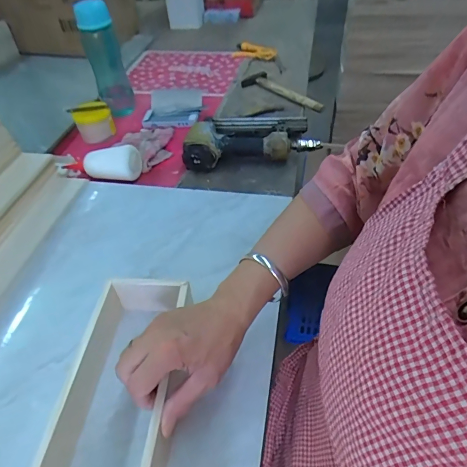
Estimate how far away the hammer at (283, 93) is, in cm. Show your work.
Opposite edges: (243, 79), (324, 106)
True size parallel to the image plane: about 20.6 cm
Apparent size = sqrt((324 - 243)^2 + (106 - 79)^2) = 85 px
Focal length: about 380 px
Depth = focal length * true size / apparent size = 380 * 20.6 / 85 = 92.1 cm
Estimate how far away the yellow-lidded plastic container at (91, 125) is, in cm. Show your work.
Opposite edges: (85, 102), (104, 140)
True size parallel to the image plane: about 9.3 cm
Apparent size = sqrt((104 - 85)^2 + (140 - 102)^2) = 42 px
Depth = focal length * true size / apparent size = 380 * 9.3 / 42 = 84.1 cm
